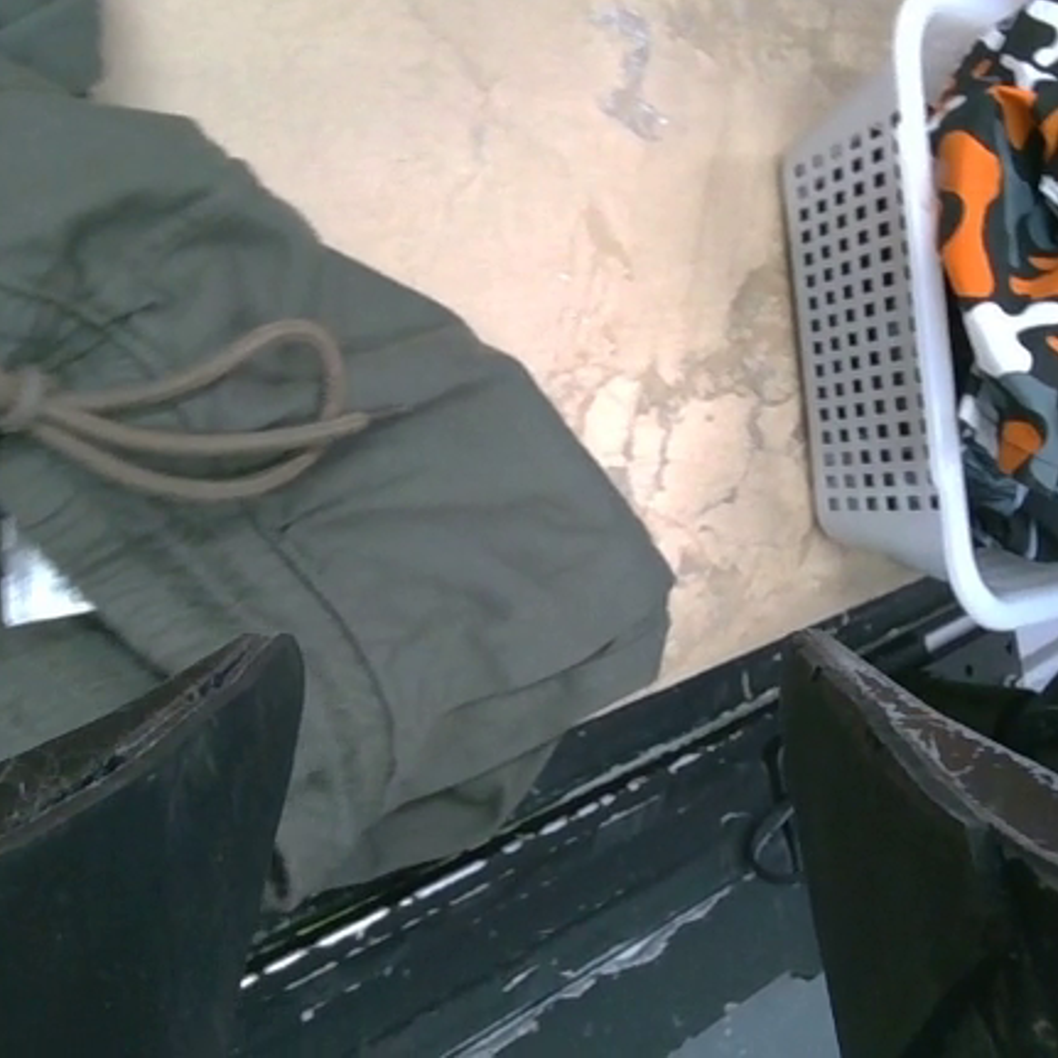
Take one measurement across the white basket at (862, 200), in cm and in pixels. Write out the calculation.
Real size ≈ 22.7 cm
Edges: (881, 75), (982, 623)
Size in pixels = √((982 - 881)² + (623 - 75)²) = 557 px
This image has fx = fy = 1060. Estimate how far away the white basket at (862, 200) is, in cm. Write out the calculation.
Depth = focal length · real size / size in pixels = 1060 · 22.7 / 557 = 43.2 cm
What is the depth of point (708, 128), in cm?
48.5
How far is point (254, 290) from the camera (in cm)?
27.5
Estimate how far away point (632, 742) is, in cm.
43.8
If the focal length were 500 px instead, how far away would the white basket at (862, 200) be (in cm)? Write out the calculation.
Depth = focal length · real size / size in pixels = 500 · 22.7 / 557 = 20.4 cm
